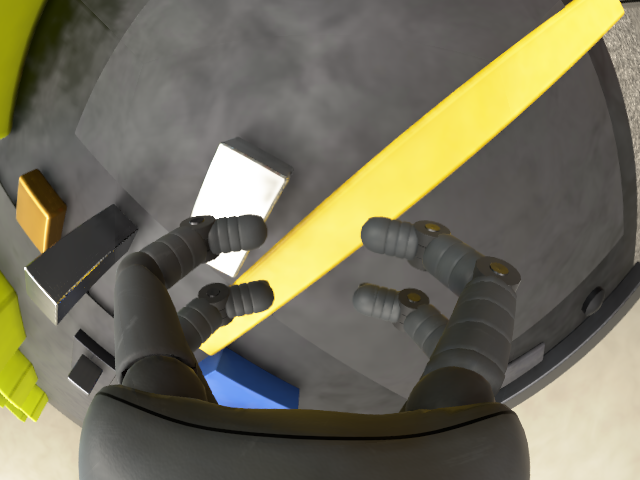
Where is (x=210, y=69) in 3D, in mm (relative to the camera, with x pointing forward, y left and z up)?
(146, 77, 121)

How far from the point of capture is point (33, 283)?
10.2 centimetres

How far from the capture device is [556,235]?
0.202 meters

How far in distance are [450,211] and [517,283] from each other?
0.142 m

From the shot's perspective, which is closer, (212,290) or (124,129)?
(212,290)

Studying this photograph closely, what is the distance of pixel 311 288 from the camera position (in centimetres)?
23.2

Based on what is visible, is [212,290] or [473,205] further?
[473,205]

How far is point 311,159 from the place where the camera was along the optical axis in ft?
0.587

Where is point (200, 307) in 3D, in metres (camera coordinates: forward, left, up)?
(0.106, 0.053, -0.030)

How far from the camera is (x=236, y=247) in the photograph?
10.4cm

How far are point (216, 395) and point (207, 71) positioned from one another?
35.7cm

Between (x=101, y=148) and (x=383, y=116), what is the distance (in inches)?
9.53

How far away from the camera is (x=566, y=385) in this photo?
4.995 feet

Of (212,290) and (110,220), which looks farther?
(110,220)

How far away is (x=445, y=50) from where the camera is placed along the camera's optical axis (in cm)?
13.6

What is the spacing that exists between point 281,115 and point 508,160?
0.184 meters

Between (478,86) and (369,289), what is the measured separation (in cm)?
16.5

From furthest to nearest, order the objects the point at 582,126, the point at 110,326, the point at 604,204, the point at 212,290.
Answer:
the point at 110,326
the point at 604,204
the point at 582,126
the point at 212,290

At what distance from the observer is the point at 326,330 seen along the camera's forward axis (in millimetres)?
258

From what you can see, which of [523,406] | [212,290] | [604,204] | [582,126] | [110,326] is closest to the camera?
[212,290]

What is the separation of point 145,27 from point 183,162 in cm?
12.4

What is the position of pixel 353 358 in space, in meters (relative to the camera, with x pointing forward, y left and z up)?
(0.281, -0.039, -0.138)

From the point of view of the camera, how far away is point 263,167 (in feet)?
0.494
